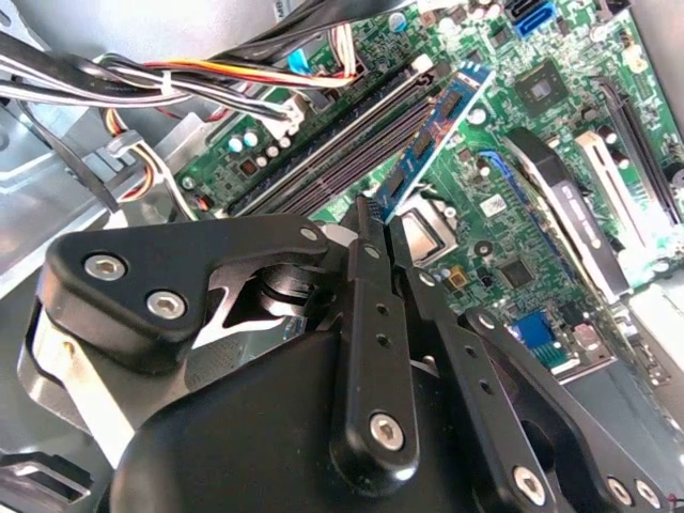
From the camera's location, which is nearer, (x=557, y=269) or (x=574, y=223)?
(x=574, y=223)

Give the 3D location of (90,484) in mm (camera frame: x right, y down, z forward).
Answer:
(-114, 106, 191)

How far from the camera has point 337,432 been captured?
67mm

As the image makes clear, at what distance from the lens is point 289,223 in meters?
0.120

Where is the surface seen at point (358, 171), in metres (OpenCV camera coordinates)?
(0.010, -0.047, 0.244)

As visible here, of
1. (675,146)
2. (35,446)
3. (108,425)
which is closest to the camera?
(108,425)

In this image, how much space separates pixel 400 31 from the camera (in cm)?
20.9

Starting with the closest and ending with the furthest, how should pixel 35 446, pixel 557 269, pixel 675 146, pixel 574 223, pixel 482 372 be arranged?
pixel 482 372, pixel 574 223, pixel 35 446, pixel 675 146, pixel 557 269

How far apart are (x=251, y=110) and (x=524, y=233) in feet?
0.591

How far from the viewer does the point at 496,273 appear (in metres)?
0.282

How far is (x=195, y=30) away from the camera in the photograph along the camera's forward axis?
0.229 metres

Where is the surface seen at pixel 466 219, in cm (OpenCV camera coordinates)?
(7.8, -2.1, 26.3)

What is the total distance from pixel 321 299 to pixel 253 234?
0.027m

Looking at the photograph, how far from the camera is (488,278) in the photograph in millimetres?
282

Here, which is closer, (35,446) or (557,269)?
(35,446)

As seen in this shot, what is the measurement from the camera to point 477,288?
0.949 ft

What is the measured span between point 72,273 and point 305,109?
17.0 cm

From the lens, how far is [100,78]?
170mm

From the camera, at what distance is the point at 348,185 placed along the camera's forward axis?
24.9 cm

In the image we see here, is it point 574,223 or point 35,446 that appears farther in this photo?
point 35,446

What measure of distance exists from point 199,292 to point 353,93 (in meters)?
0.174

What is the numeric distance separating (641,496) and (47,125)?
0.256 meters

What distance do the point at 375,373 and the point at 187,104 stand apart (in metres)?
0.227
